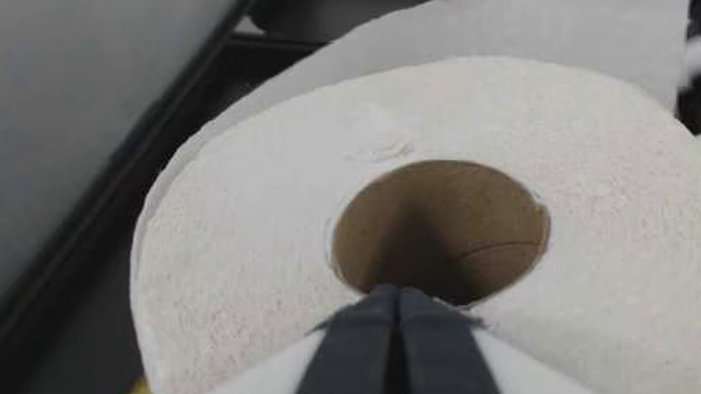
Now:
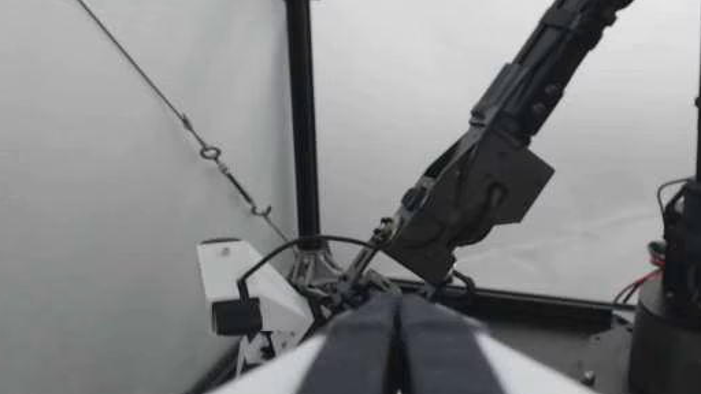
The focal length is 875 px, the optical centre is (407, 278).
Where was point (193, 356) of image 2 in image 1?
[157, 57]
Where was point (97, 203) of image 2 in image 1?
out of view
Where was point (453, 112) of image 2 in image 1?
out of view
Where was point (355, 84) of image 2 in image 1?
out of view
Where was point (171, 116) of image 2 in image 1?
out of view
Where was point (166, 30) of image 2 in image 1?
out of view
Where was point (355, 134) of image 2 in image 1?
out of view
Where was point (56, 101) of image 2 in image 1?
out of view
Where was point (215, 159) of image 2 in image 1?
out of view
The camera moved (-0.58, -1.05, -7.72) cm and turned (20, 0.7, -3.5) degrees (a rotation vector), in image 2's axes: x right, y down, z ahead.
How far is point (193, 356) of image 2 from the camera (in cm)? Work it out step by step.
In image 1: (157, 57)
Lens distortion: small
Without the rotation = (157, 57) rotated by (-20, -0.7, 3.5) degrees = (157, 352)
Parallax in x = 157 - 193 = -36 px
Pixels from centre = 157 - 407 = -250 px
Depth = (focal length · move right - pixels from centre · move ahead) / parallax = (875 · (-0.58) - (-250) · (-7.72)) / (-36) = (-507.5 - 1930) / (-36) = -2437.5 / (-36) = 67.7 cm
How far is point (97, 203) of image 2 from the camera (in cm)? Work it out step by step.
In image 1: out of view, so can't triangulate
Estimated depth ≈ 54.3 cm
